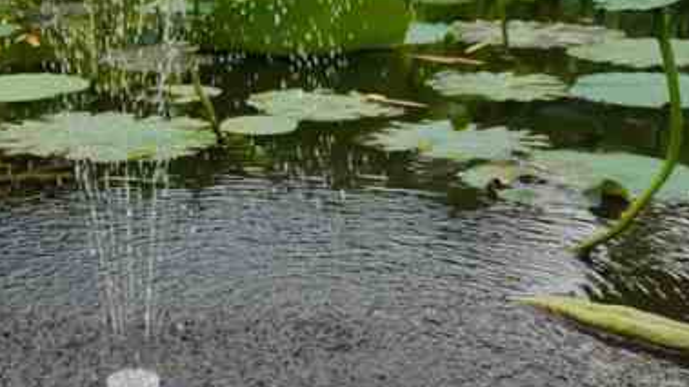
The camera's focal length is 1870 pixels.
[request] the lotus stem at (669, 151) how wide
In cm, please. Answer in JSON.
[reply] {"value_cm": 1}
